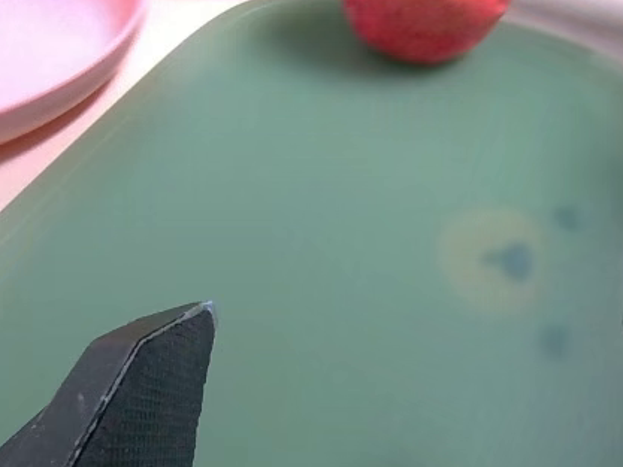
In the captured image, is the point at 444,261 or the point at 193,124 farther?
the point at 193,124

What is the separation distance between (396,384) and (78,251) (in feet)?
0.342

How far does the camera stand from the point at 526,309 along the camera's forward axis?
16.9 centimetres

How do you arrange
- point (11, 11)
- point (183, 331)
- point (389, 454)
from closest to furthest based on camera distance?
point (183, 331)
point (389, 454)
point (11, 11)

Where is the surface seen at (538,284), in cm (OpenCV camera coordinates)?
(7.0, 1.6, 17.6)

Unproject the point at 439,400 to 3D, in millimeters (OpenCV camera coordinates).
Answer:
(33, 43, 148)

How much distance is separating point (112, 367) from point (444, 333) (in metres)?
0.110

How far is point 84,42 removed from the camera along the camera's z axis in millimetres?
266

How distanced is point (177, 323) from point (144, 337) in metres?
0.011

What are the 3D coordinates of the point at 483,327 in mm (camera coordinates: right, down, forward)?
(49, 27, 165)

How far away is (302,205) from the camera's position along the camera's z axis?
0.200 m

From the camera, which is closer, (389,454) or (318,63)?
(389,454)

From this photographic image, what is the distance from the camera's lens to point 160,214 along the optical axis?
197mm

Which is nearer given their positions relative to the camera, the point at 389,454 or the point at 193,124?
the point at 389,454

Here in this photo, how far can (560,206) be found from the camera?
201 mm

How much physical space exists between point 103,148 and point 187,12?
0.105 metres

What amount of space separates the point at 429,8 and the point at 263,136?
81mm

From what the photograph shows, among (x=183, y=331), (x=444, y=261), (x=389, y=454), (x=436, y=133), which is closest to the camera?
(x=183, y=331)

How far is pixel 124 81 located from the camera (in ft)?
0.825

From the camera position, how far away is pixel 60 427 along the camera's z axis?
2.56 inches

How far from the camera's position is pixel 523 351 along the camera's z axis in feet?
0.522

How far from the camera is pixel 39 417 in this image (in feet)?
0.222

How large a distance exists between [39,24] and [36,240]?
13.3 centimetres
